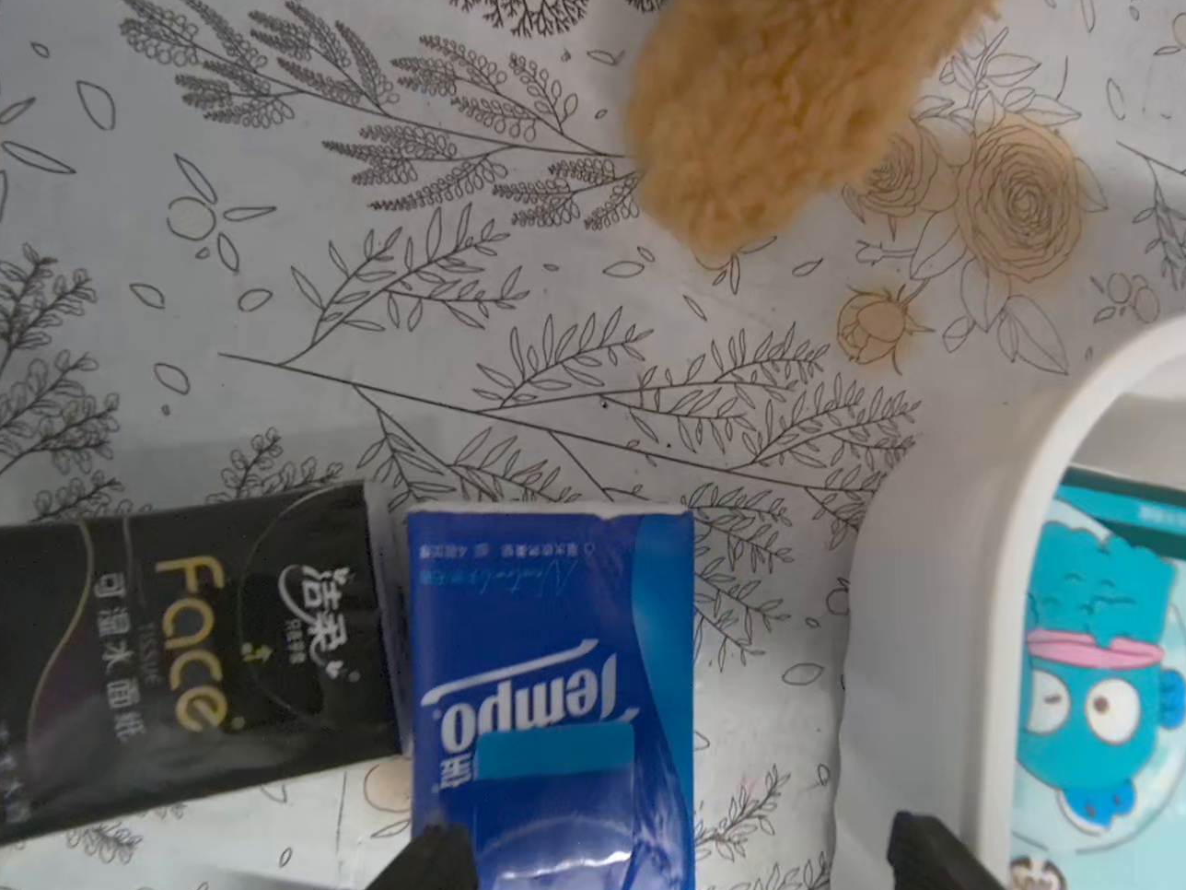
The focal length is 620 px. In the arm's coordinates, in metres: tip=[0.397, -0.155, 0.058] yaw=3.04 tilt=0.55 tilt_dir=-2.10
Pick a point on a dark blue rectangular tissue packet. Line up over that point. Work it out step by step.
Dark blue rectangular tissue packet: at (551, 704)
Where the gripper would land: (644, 793)
Error right in the image ≈ -0.017 m
Error up in the image ≈ 0.016 m
Image right, in the arm's axes = (cos(yaw), sin(yaw)) = (cos(3.04), sin(3.04)) = (-0.995, 0.101)
Image up, in the arm's axes = (-sin(yaw), cos(yaw)) = (-0.101, -0.995)
Move = error right · image right + error up · image up = -0.017 · (-0.995, 0.101) + 0.016 · (-0.101, -0.995) = (0.015, -0.018) m
New position = tip + move = (0.397, -0.155) + (0.015, -0.018) = (0.412, -0.173) m
Length of the move = √(0.015² + (-0.018)²) = 0.023 m
Already lined up (within 0.02 m)? 0.023 ≥ 0.02, so no
